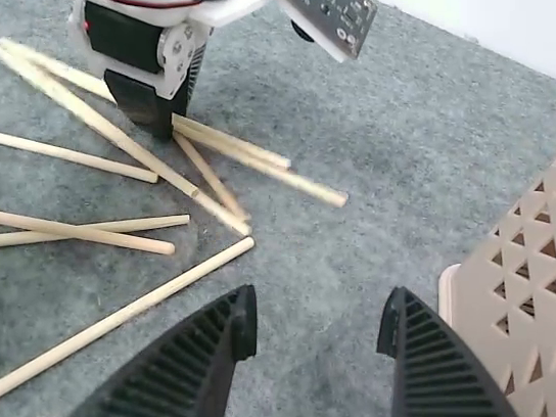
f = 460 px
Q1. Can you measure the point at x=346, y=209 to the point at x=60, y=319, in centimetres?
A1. 16.7 centimetres

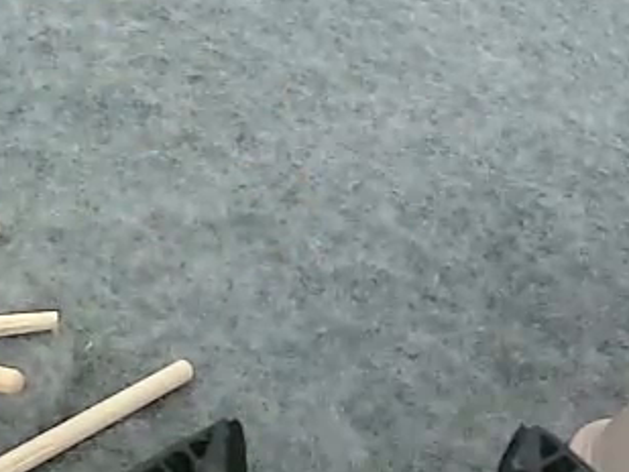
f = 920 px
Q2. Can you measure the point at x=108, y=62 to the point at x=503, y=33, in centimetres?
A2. 12.7 centimetres

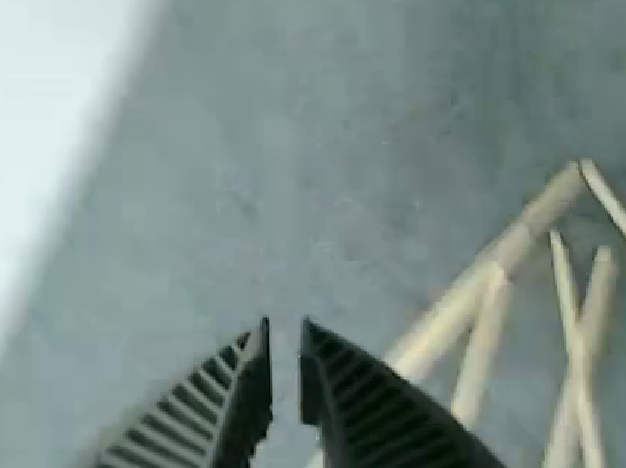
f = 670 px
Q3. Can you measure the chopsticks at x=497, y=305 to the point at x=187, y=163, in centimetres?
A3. 16.4 centimetres

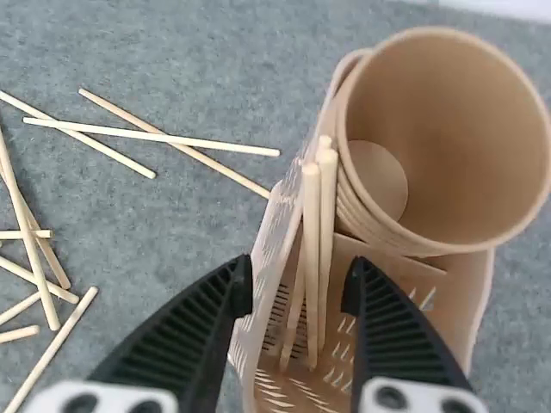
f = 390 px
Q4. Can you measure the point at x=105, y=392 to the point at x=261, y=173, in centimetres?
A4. 23.4 centimetres

